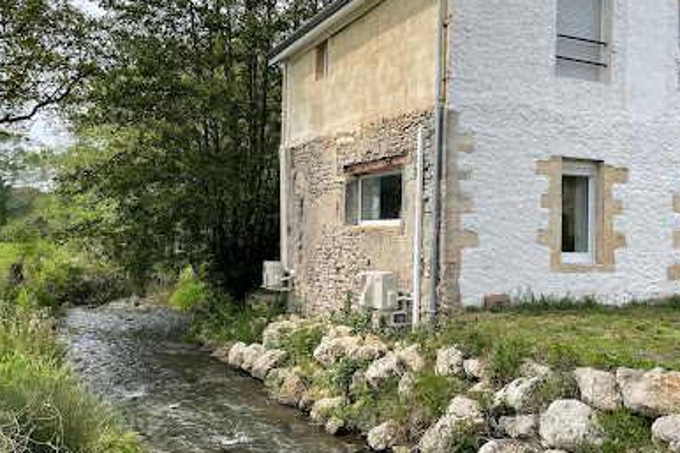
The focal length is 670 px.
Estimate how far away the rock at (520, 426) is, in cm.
597.7
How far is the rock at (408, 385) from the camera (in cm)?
756.4
